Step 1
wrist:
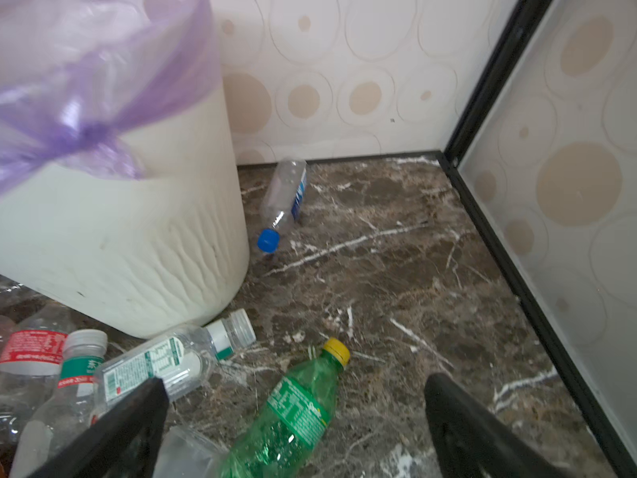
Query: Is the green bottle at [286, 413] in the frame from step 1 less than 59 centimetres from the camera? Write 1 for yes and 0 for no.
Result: 1
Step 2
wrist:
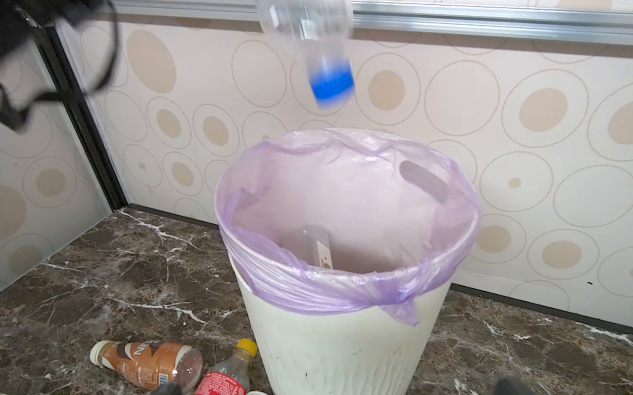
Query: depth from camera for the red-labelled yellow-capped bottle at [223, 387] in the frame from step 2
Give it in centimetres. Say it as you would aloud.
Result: Forty centimetres.
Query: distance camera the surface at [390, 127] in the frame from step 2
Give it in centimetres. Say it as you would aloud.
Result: Fifty-three centimetres.
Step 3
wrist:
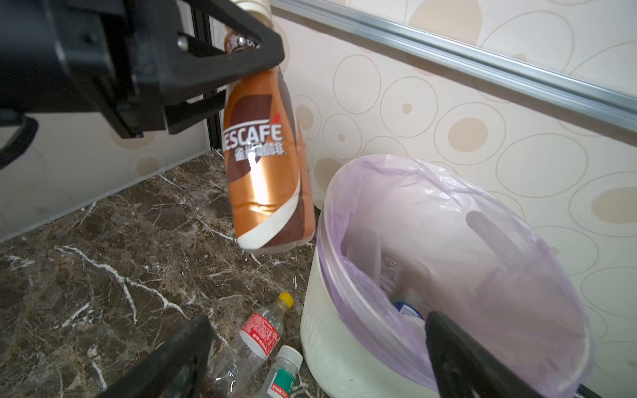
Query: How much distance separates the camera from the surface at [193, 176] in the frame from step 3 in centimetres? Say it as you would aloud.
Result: Sixty-three centimetres.
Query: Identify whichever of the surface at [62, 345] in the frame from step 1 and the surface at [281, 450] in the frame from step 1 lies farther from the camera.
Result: The surface at [62, 345] in the frame from step 1.
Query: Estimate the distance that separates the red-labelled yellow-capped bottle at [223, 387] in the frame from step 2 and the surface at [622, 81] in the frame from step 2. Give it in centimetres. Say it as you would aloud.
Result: Sixty-two centimetres.
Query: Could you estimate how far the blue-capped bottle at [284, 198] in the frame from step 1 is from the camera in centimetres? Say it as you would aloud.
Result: Forty centimetres.
